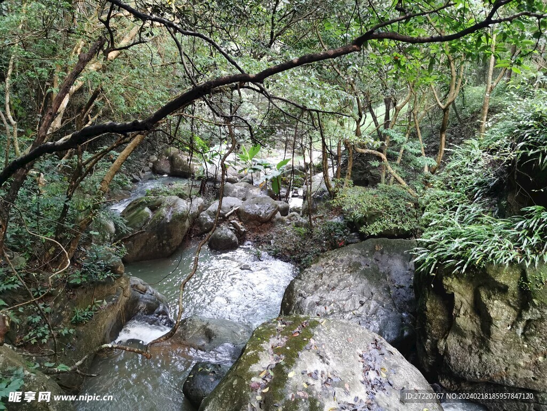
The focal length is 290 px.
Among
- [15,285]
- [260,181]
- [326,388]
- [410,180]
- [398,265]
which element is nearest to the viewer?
[326,388]

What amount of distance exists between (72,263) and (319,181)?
956 centimetres

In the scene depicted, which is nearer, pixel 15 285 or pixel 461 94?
pixel 15 285

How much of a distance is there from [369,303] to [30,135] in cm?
781

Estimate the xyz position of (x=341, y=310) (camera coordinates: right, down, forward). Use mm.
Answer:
(1159, 1777, 4852)

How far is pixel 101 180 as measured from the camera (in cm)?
489

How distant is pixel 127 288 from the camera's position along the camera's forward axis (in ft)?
16.7

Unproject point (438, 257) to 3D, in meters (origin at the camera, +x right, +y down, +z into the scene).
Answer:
(2.29, 0.72, 3.95)

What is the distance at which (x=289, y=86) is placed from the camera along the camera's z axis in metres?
5.09

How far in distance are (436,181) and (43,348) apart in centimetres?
664

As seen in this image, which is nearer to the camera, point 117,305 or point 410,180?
point 117,305

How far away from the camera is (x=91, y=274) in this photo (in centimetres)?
444

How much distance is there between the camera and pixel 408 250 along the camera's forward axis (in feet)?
17.9

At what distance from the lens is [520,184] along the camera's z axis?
4.01 metres

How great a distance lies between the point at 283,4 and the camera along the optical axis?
5.75 m

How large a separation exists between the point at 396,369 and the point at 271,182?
30.1ft

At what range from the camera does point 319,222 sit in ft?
25.8

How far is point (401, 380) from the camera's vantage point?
3.12 meters

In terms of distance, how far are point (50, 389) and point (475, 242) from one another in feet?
17.3

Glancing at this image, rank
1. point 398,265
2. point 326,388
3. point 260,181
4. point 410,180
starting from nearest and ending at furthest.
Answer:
point 326,388 < point 398,265 < point 410,180 < point 260,181

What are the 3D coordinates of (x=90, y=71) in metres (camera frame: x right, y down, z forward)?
(-3.09, -2.25, 4.80)

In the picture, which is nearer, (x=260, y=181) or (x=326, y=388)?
(x=326, y=388)

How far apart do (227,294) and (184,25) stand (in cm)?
520
